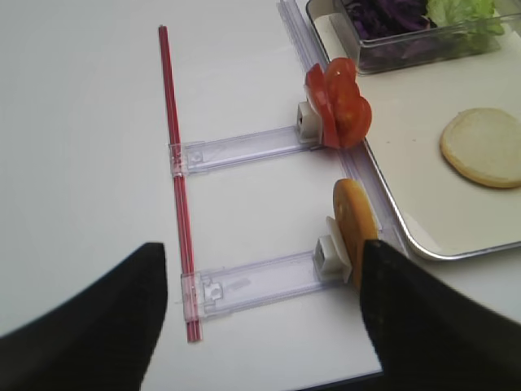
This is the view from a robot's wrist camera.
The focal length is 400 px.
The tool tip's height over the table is 21.2 cm.
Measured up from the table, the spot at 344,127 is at 3.7 cm.
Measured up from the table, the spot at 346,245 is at 5.3 cm.
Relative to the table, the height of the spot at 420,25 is 3.0 cm.
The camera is 32.9 cm above the table.
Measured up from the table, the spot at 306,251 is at 0.0 cm.
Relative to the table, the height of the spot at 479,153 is 1.5 cm.
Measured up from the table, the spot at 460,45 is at 1.8 cm.
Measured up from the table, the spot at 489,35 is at 2.4 cm.
